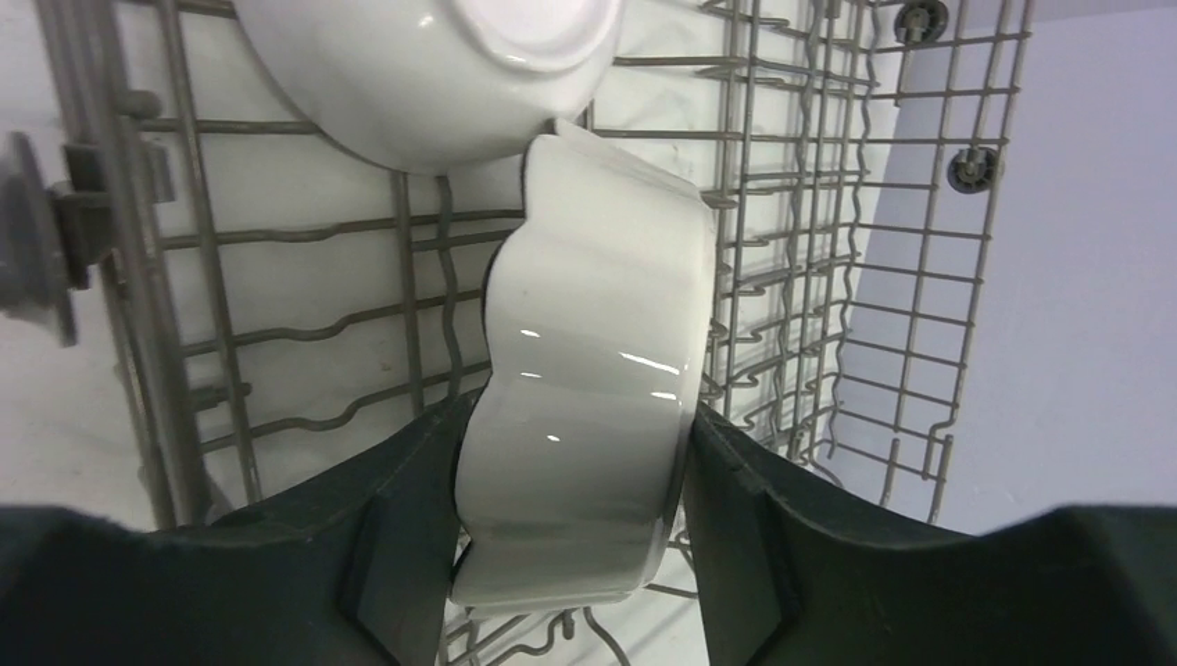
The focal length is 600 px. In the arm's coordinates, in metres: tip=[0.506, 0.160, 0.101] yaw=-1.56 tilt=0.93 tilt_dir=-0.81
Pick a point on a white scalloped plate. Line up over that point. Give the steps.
White scalloped plate: at (597, 348)
Where the gripper would land: (571, 405)
Gap right in the image ≈ -0.011 m (measured parallel to the ground, though from here the point appears right of the landing spot)
Gap up in the image ≈ 0.021 m
Image right, in the arm's axes = (cos(yaw), sin(yaw)) = (cos(-1.56), sin(-1.56)) = (0.011, -1.000)
Image up, in the arm's axes = (-sin(yaw), cos(yaw)) = (1.000, 0.011)
Move = gap right · image right + gap up · image up = -0.011 · (0.011, -1.000) + 0.021 · (1.000, 0.011) = (0.021, 0.011) m
Target = tip + move = (0.506, 0.160) + (0.021, 0.011) = (0.527, 0.171) m
Distance to move = √(0.021² + 0.011²) = 0.024 m
Lined up already (within 0.02 m)? 0.024 ≥ 0.02, so no
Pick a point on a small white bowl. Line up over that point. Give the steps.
Small white bowl: at (432, 71)
Where the gripper would land: (571, 405)
Gap right in the image ≈ -0.014 m
Gap up in the image ≈ 0.078 m
Image right, in the arm's axes = (cos(yaw), sin(yaw)) = (cos(-1.56), sin(-1.56)) = (0.011, -1.000)
Image up, in the arm's axes = (-sin(yaw), cos(yaw)) = (1.000, 0.011)
Move = gap right · image right + gap up · image up = -0.014 · (0.011, -1.000) + 0.078 · (1.000, 0.011) = (0.078, 0.015) m
Target = tip + move = (0.506, 0.160) + (0.078, 0.015) = (0.584, 0.175) m
Distance to move = √(0.078² + 0.015²) = 0.079 m
Lined up already (within 0.02 m)? 0.079 ≥ 0.02, so no
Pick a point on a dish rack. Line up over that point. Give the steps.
Dish rack: at (833, 208)
Where the gripper would land: (571, 405)
Gap right in the image ≈ 0.324 m
Gap up in the image ≈ 0.021 m
Image right, in the arm's axes = (cos(yaw), sin(yaw)) = (cos(-1.56), sin(-1.56)) = (0.011, -1.000)
Image up, in the arm's axes = (-sin(yaw), cos(yaw)) = (1.000, 0.011)
Move = gap right · image right + gap up · image up = 0.324 · (0.011, -1.000) + 0.021 · (1.000, 0.011) = (0.025, -0.324) m
Target = tip + move = (0.506, 0.160) + (0.025, -0.324) = (0.531, -0.164) m
Distance to move = √(0.025² + (-0.324)²) = 0.325 m
Lined up already (within 0.02 m)? 0.325 ≥ 0.02, so no
